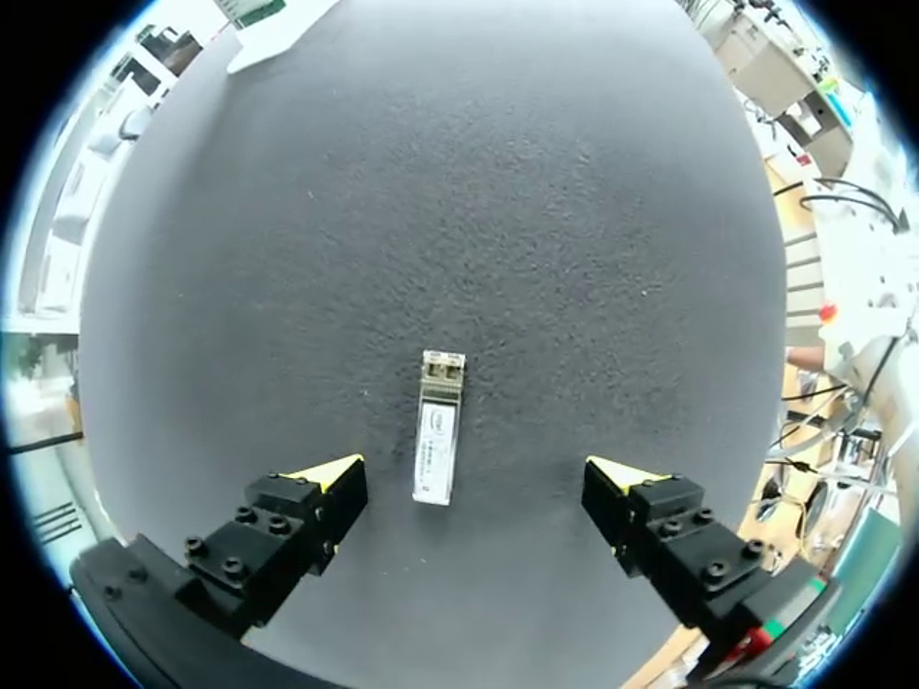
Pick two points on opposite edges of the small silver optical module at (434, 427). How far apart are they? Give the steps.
Actual span ~ 1.3 cm
Edges: (418, 426), (457, 430)
Span in the image = sqrt((457 - 418)**2 + (430 - 426)**2) = 39 px
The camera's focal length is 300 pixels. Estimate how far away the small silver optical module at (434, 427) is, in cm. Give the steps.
Distance from the camera = focal length * actual span / span in the image = 300 * 1.3 / 39 = 10.0 cm
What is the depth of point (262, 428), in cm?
10.4
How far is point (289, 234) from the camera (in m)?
0.106
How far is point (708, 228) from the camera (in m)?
0.106
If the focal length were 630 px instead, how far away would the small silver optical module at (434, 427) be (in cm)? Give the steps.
Distance from the camera = focal length * actual span / span in the image = 630 * 1.3 / 39 = 21.0 cm
